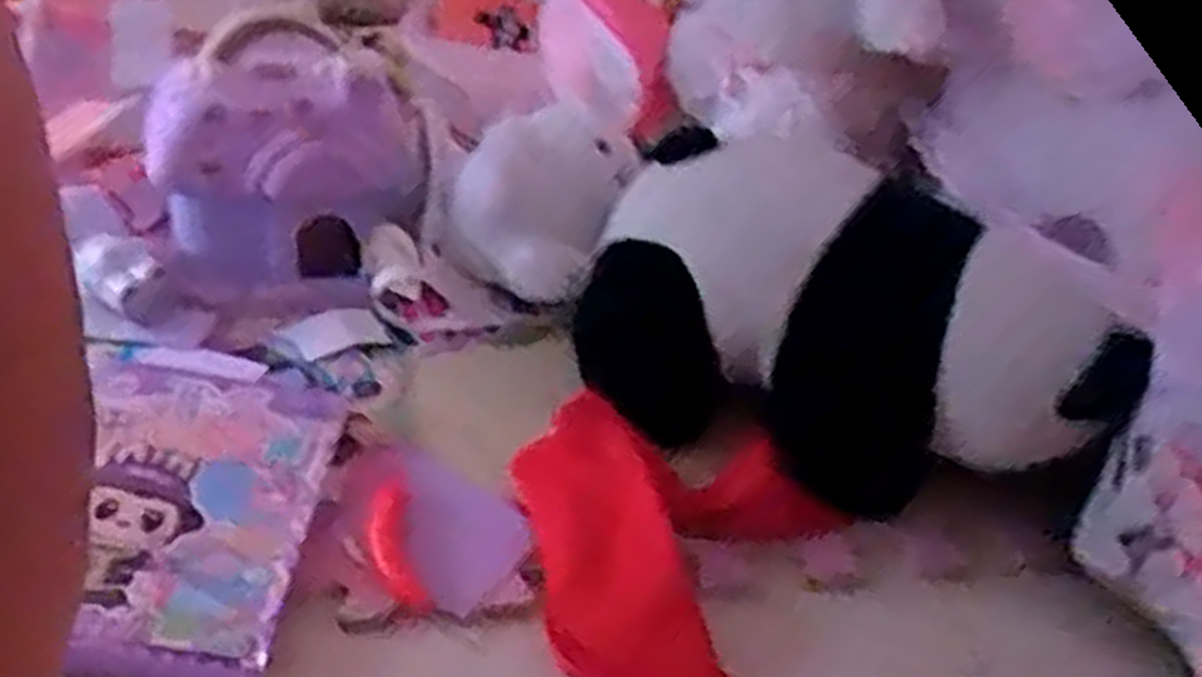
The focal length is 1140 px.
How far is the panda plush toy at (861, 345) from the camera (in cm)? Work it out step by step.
Edges: (623, 196), (1123, 426)
Real size ≈ 34.9 cm
Size in the image = √((1123 − 623)² + (426 − 196)²) = 550 px
Depth = focal length × real size ÷ size in the image = 1140 × 34.9 ÷ 550 = 72.3 cm
